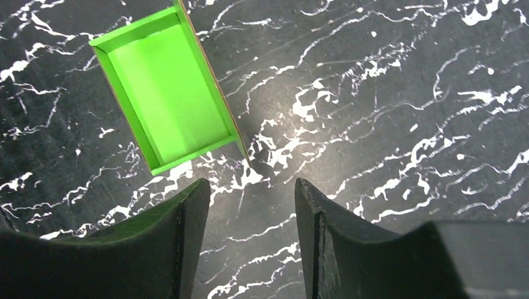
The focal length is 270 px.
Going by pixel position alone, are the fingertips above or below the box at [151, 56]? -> below
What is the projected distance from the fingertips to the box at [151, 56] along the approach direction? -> approx. 0.154 m
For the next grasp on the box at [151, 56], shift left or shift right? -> left
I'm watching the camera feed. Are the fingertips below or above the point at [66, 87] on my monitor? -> below
